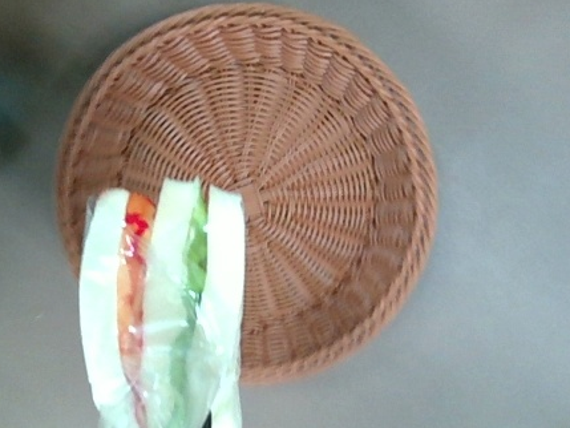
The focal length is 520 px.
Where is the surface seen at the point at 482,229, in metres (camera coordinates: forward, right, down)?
(0.452, 0.166, 0.014)

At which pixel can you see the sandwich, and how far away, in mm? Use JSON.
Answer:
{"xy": [162, 318], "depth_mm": 132}

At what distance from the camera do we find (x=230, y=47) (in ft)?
1.309

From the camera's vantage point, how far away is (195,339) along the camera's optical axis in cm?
13.2

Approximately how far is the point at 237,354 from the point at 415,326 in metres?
0.362

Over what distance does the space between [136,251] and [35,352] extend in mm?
414

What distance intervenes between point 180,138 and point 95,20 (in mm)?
119

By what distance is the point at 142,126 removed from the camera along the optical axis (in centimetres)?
42.7

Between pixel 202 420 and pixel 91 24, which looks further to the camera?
pixel 91 24

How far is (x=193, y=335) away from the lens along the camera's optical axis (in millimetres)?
132

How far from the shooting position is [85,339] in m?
0.127

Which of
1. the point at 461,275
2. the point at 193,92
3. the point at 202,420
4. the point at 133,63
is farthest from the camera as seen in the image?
the point at 461,275

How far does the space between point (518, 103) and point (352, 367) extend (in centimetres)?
26.3

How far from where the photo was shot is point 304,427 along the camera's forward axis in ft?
1.603

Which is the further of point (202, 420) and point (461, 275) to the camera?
point (461, 275)

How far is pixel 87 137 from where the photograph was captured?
1.305 feet

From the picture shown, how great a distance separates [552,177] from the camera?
0.444 meters

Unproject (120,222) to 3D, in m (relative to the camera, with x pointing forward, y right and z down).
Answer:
(0.149, -0.049, 0.003)

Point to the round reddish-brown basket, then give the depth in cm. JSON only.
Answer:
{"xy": [326, 170], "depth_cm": 42.8}
